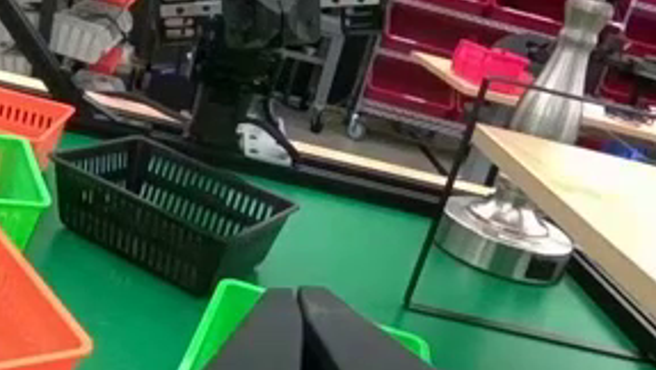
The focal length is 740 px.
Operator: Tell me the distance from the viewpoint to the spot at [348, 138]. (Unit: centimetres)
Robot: 465.7 centimetres
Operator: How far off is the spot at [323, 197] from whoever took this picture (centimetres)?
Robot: 75.3 centimetres
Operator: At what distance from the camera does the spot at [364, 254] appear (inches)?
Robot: 25.3 inches
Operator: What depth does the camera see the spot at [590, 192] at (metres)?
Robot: 0.409 metres
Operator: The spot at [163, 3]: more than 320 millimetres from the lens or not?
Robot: yep
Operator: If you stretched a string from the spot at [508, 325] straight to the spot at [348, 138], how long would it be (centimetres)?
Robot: 409.6 centimetres
